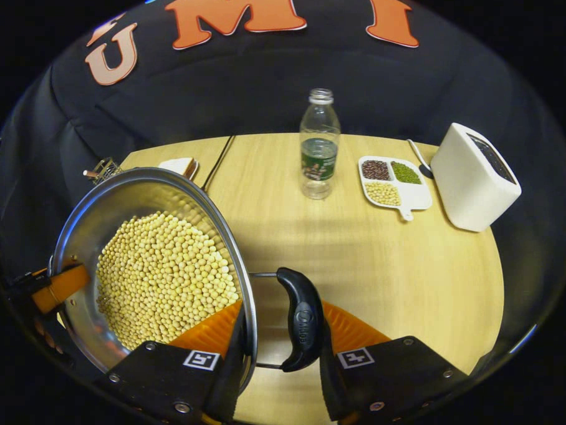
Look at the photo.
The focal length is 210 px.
<question>does the camera sit more than 20 centimeters from the surface at <231, 296></question>
<answer>no</answer>
<question>How far away from the viewer does the surface at <194, 251> sit in centimetres? Leave out the unit.</question>
<answer>16.9</answer>
<question>Of the two, the surface at <179, 310> and the surface at <348, 325>, which one is farther back?</question>
<answer>surface at <179, 310></answer>
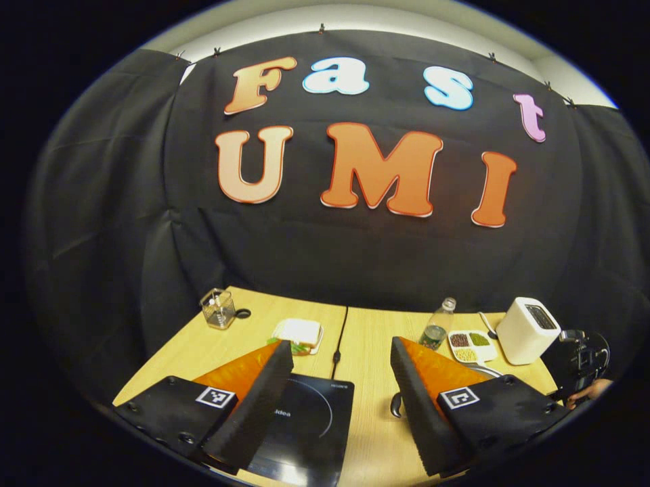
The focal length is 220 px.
<question>does the camera sit more than 20 centimeters from the surface at <374, 362></question>
<answer>yes</answer>
<question>How far away from the viewer does the surface at <276, 115> sit in centimetres? Leave out the unit.</question>
<answer>58.4</answer>
<question>Of the two, the surface at <177, 144> and the surface at <470, 122>, which one is farther back?</question>
<answer>surface at <177, 144></answer>
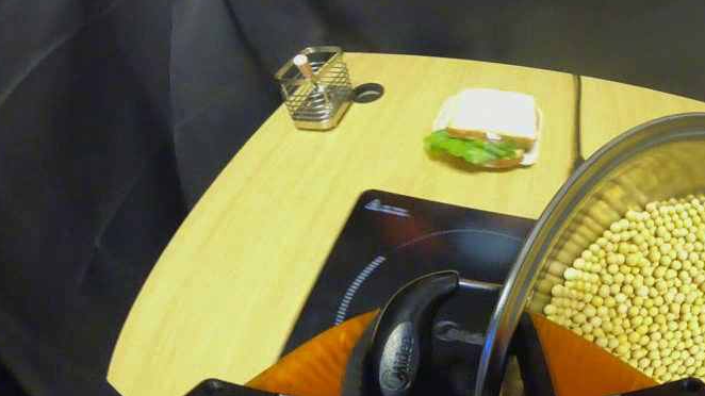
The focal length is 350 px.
<question>does the camera sit more than 60 centimeters from the sandwich located at <486, 131></question>
<answer>no</answer>
<question>How far away from the viewer does the table located at <246, 253> sit in centimetres? Leave out the unit.</question>
<answer>38.9</answer>
<question>Of the two, the black cooktop located at <406, 243> and the black handle located at <404, 355>, which one is farther back?</question>
<answer>black cooktop</answer>
